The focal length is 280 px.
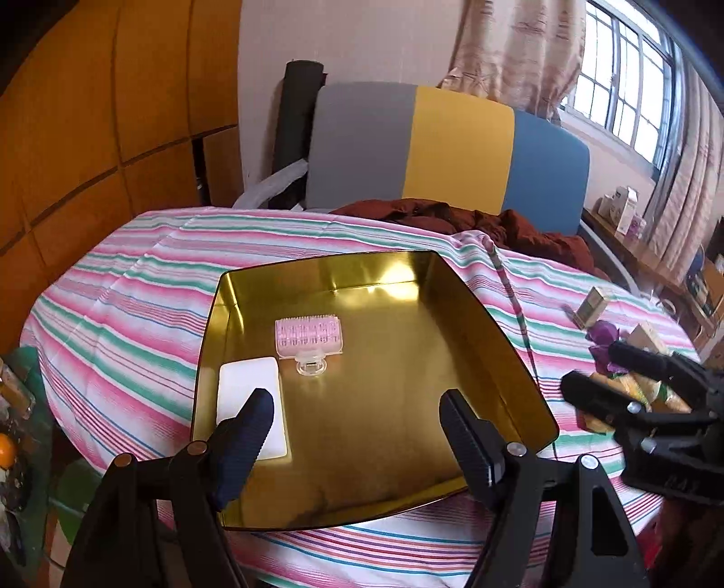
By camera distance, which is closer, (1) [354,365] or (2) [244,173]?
(1) [354,365]

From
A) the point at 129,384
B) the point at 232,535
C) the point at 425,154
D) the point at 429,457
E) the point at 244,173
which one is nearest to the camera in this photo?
the point at 232,535

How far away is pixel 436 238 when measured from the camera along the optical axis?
492 mm

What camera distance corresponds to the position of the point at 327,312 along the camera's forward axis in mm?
329

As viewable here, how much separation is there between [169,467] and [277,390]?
17.2cm

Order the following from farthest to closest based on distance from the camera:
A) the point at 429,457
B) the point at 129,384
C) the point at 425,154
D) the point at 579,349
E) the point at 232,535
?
1. the point at 425,154
2. the point at 579,349
3. the point at 129,384
4. the point at 429,457
5. the point at 232,535

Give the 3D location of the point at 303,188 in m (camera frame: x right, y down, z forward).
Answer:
(-0.214, -0.520, 1.044)

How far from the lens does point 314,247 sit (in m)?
0.444

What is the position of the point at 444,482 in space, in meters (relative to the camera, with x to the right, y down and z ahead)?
(0.073, 0.137, 0.191)

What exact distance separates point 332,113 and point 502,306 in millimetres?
946

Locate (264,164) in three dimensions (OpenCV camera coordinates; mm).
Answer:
(-487, -810, 1275)

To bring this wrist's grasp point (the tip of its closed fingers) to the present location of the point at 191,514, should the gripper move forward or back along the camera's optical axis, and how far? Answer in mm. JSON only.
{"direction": "back", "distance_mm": 84}

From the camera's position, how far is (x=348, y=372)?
0.887 ft

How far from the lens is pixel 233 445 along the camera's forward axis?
0.076 meters

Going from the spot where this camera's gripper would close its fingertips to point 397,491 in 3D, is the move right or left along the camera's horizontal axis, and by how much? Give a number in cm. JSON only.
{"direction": "right", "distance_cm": 3.3}

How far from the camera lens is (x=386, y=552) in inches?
5.81

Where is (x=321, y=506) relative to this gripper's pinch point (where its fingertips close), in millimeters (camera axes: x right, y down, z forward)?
(-26, 110, 44)

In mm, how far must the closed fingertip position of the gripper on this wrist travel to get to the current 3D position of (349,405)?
123

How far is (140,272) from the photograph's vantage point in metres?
0.386

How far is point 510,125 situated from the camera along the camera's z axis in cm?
72.2

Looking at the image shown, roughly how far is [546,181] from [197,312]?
3.788 feet

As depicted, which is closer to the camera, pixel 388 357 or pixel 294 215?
pixel 388 357

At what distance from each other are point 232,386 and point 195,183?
1.127 meters

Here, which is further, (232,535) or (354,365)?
(354,365)

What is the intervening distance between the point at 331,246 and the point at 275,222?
0.152 meters

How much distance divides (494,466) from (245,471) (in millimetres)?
80

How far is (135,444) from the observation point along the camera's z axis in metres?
0.184
